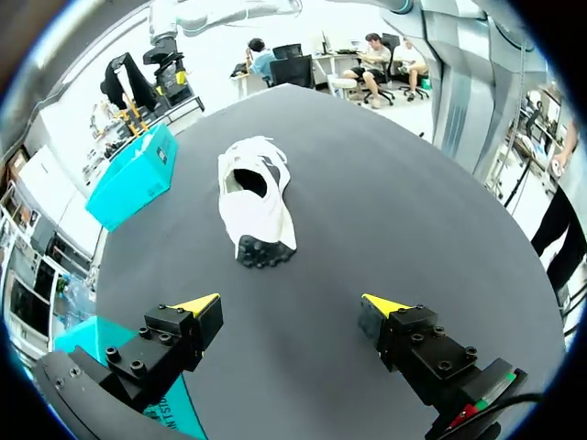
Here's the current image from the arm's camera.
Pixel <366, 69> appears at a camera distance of 1866 millimetres.
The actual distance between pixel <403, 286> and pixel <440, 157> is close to 331 millimetres.
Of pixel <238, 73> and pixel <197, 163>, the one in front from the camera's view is pixel <197, 163>.
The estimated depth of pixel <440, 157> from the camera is 329 millimetres.
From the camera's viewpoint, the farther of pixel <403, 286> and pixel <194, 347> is pixel <403, 286>.
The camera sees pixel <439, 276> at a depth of 200 millimetres.
